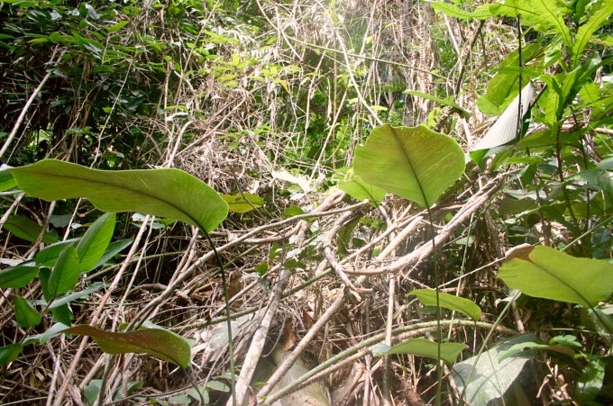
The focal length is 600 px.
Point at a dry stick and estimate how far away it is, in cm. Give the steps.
Pixel: (239, 240)
Edge pixels: (134, 318), (343, 193)
Size in the image = √((343 − 134)² + (318 − 193)²) = 244 px
Physical size ≈ 85.0 cm
Depth = focal length × physical size / size in the image = 600 × 85.0 / 244 = 209.0 cm
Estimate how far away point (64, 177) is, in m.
1.45
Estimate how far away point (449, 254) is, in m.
2.59
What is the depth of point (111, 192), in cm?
151.4
